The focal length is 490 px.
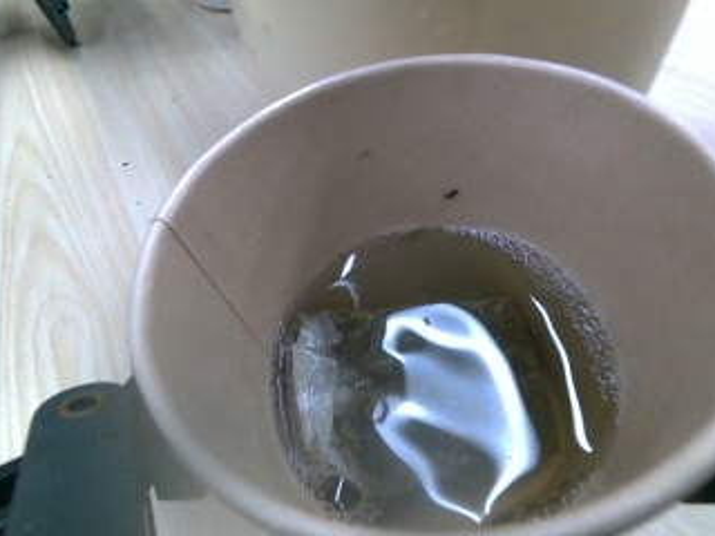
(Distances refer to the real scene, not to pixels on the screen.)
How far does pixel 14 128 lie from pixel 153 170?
0.342 ft

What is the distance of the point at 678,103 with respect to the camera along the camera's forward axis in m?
0.199

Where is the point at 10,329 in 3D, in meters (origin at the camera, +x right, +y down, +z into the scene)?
(-0.126, 0.022, 0.180)

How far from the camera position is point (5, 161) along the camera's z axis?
24.7 centimetres

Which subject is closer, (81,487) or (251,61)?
(81,487)

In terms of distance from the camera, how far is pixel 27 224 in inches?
8.44

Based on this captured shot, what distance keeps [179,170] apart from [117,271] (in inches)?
2.22

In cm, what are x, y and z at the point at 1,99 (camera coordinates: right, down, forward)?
(-20.6, -9.8, 28.8)

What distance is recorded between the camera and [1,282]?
195mm

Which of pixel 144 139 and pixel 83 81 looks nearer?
pixel 144 139

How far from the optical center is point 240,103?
0.815 feet

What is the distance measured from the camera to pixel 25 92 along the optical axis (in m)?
0.289

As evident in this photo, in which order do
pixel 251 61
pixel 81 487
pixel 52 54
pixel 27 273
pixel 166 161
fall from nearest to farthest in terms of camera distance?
pixel 81 487, pixel 27 273, pixel 166 161, pixel 251 61, pixel 52 54

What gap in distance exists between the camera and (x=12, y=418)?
0.515ft

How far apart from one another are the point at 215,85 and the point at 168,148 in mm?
52

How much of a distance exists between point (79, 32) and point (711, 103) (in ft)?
1.218

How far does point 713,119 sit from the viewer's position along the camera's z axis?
0.190 meters
